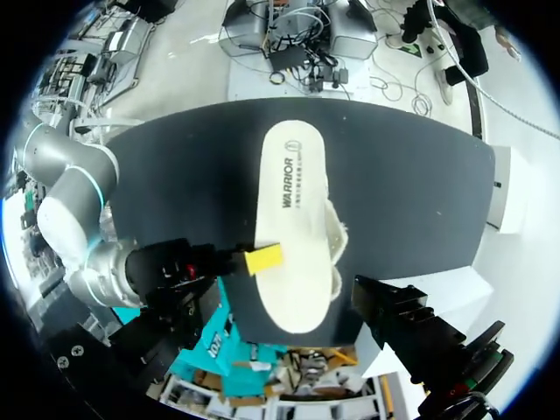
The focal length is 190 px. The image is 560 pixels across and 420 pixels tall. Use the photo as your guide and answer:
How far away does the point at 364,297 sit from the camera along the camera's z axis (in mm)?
88

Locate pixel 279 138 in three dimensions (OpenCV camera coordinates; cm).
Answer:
(-0.5, -7.9, 18.0)

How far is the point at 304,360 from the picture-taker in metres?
1.360

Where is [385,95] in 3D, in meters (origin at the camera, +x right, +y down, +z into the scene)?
(0.629, -0.746, 0.852)

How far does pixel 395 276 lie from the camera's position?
382 mm

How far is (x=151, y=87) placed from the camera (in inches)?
34.92

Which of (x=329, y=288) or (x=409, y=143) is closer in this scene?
(x=329, y=288)

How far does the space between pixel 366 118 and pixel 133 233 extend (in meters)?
0.661

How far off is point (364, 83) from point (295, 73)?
387 mm

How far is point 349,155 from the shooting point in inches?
12.16

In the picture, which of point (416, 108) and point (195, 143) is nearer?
point (195, 143)

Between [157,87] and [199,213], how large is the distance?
4.409 feet

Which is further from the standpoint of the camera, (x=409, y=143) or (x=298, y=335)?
(x=298, y=335)

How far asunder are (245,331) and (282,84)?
3.690 ft

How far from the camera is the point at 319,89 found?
2.553 feet

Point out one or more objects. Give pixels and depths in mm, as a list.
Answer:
- insole [293,211]: 188 mm

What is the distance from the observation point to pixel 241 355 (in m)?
1.037

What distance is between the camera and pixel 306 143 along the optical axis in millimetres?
181
